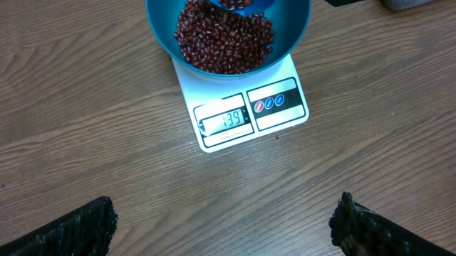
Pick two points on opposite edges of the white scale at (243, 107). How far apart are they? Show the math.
Physical size ≈ 15.1 cm
Edges: (187, 107), (296, 73)
Apparent size = sqrt((296 - 187)^2 + (107 - 73)^2) = 114 px
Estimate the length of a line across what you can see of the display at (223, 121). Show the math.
Physical size ≈ 5.2 cm
Edges: (204, 128), (242, 115)
Apparent size = sqrt((242 - 204)^2 + (128 - 115)^2) = 40 px
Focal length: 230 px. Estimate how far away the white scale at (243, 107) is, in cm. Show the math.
Distance from the camera = focal length * physical size / apparent size = 230 * 15.1 / 114 = 30.5 cm
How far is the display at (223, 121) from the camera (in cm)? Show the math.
Distance from the camera = focal length * physical size / apparent size = 230 * 5.2 / 40 = 29.9 cm
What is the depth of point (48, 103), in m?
0.319
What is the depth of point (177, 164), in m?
0.314
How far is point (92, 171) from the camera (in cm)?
31.1
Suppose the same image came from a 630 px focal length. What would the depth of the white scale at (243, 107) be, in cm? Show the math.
Distance from the camera = focal length * physical size / apparent size = 630 * 15.1 / 114 = 83.4 cm
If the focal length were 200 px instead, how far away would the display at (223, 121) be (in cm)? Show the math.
Distance from the camera = focal length * physical size / apparent size = 200 * 5.2 / 40 = 26.0 cm
